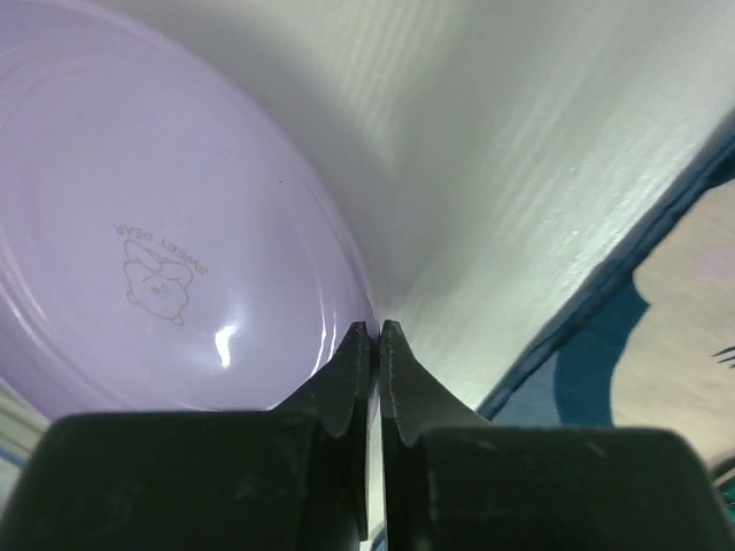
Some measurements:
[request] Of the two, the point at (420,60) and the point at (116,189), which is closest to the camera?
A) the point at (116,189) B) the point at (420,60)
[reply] B
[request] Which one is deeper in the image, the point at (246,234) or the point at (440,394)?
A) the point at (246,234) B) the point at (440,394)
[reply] A
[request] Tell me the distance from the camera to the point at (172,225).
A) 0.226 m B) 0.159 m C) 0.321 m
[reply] B
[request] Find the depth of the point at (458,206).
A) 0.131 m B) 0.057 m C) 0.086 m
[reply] A
